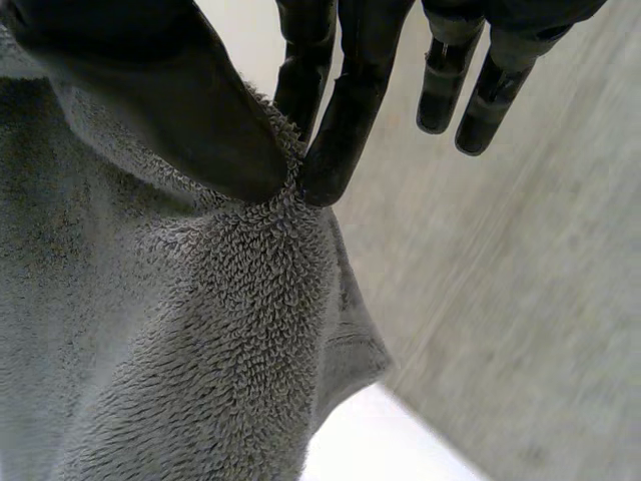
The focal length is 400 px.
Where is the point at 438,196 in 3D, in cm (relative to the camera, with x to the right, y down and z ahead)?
(20.7, -6.9, 67.5)

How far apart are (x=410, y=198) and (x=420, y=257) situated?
10.6cm

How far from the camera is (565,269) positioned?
0.548 m

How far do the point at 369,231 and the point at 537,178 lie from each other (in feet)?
0.956

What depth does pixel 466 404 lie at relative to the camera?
59.9cm

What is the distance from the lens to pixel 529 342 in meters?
0.561

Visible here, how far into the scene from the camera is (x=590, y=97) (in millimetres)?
558

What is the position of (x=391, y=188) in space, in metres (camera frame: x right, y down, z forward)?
(0.137, -0.089, 0.731)

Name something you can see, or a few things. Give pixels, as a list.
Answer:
- towel [150,320]

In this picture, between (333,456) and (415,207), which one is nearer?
(333,456)

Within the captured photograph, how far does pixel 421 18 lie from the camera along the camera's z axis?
73.9cm

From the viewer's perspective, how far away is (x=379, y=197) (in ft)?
2.436

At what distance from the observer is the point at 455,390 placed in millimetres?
612

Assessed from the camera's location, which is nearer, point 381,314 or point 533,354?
point 533,354

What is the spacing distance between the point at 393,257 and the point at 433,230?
0.085m

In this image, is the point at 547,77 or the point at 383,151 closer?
the point at 547,77

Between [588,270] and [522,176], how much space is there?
16.2 centimetres

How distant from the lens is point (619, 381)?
0.496m
